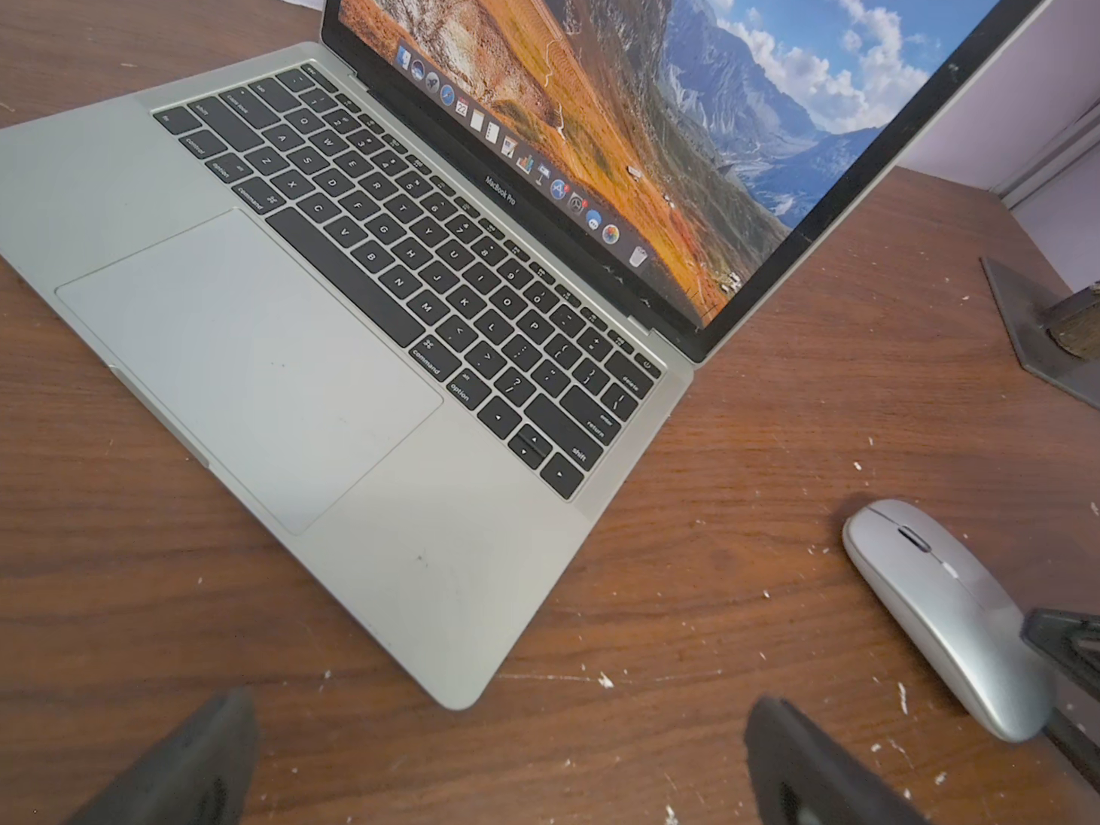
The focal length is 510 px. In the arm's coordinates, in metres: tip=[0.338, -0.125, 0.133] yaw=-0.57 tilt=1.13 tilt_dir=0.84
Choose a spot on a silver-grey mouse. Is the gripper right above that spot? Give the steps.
Silver-grey mouse: pixel (937, 600)
Where the gripper would land: (398, 753)
Offset right in the image ~ 0.274 m
Offset up in the image ~ 0.069 m
Image right, in the arm's axes = (cos(yaw), sin(yaw)) = (cos(-0.57), sin(-0.57)) = (0.842, -0.540)
Image up, in the arm's axes = (-sin(yaw), cos(yaw)) = (0.540, 0.842)
Move = offset right * image right + offset up * image up = 0.274 * (0.842, -0.540) + 0.069 * (0.540, 0.842) = (0.268, -0.090) m
Goal = tip + move = (0.338, -0.125) + (0.268, -0.090) = (0.606, -0.215) m
Length of the move = sqrt(0.268**2 + (-0.090)**2) = 0.283 m
Lined up (within 0.02 m)? 0.283 >= 0.02, so no
